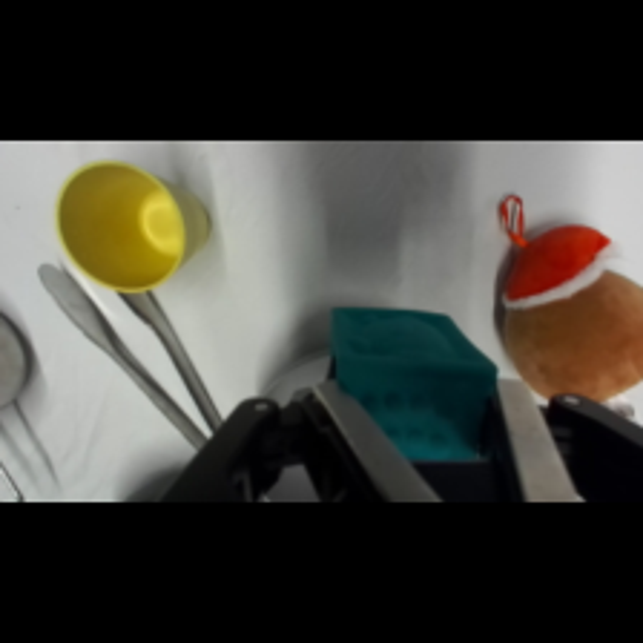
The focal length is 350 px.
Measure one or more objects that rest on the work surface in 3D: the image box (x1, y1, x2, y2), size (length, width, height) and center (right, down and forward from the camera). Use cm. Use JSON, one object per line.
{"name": "yellow cup", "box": [57, 161, 210, 293], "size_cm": [8.1, 7.5, 7.8], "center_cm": [-12.3, -6.9, 25.2]}
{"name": "metal utensil", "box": [37, 264, 207, 451], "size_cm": [20.4, 1.6, 2.5], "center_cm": [-17.2, 3.8, 31.2]}

